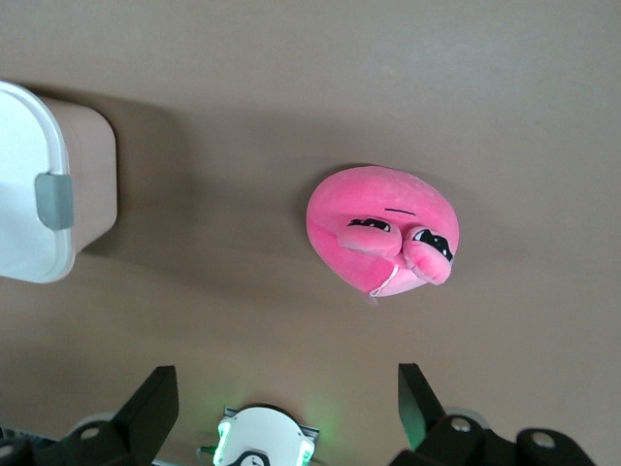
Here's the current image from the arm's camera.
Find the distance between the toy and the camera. Relative to the camera, the toy sits at a depth of 36.4 cm.
